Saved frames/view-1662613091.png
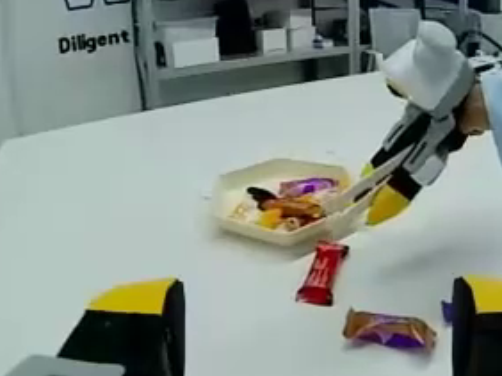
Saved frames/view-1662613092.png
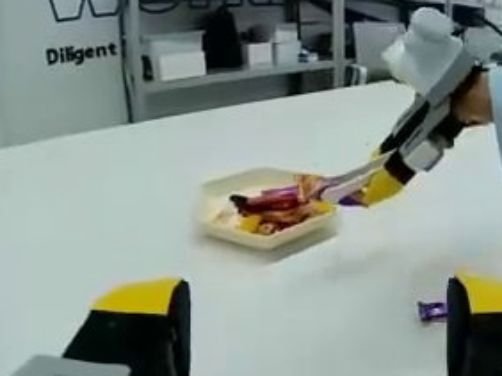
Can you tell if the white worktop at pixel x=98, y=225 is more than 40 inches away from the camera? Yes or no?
No

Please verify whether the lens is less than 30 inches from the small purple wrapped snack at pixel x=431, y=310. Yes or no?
Yes

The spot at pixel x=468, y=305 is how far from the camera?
3 inches

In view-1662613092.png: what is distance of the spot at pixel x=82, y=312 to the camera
15 inches

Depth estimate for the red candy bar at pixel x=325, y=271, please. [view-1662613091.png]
15 inches

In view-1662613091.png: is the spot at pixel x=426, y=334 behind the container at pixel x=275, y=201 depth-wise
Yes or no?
No

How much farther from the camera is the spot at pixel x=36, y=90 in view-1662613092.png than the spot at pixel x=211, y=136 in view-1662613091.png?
58 inches

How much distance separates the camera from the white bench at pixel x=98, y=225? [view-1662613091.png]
21 inches

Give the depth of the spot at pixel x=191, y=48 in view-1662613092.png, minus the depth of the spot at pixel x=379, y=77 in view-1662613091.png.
35 inches

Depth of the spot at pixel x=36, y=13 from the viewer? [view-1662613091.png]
84 inches

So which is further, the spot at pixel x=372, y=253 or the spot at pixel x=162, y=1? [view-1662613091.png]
The spot at pixel x=162, y=1

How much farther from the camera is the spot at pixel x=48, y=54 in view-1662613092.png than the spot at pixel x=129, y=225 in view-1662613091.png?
69 inches

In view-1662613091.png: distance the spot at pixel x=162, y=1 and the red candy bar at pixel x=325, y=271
106 inches

